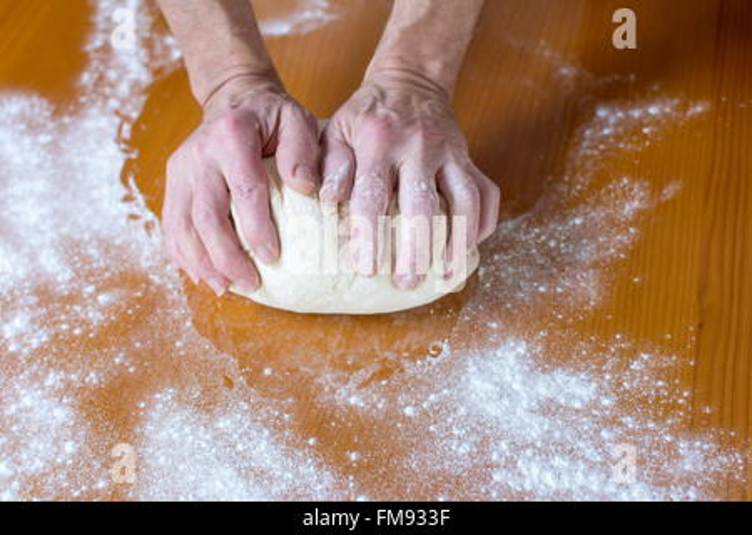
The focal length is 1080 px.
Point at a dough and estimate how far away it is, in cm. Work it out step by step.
Location: (331, 263)
Edge pixels: (236, 228), (455, 290)
Size in pixels = sqrt((455 - 236)**2 + (290 - 228)**2) = 228 px
Physical size ~ 17.5 cm
Depth = focal length * physical size / size in pixels = 1080 * 17.5 / 228 = 82.9 cm
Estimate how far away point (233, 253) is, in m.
0.829
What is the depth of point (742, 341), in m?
0.860
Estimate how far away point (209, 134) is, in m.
0.838
